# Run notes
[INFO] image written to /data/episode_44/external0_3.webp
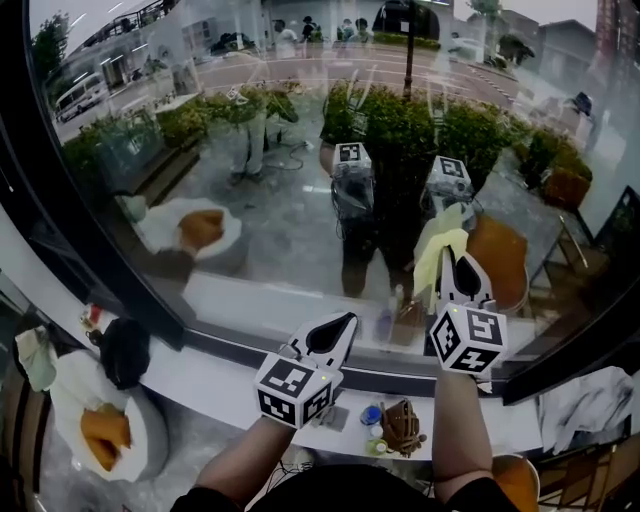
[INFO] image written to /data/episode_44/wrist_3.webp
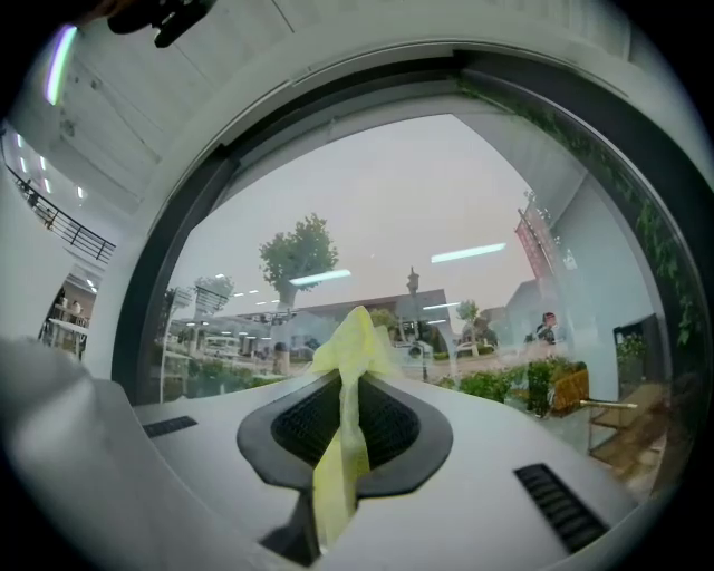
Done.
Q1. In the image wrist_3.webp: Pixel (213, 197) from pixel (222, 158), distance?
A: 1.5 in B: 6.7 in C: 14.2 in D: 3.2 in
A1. C

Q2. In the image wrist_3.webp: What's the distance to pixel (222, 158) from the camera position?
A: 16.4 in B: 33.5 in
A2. B

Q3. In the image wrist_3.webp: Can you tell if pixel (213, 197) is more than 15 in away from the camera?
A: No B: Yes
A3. B

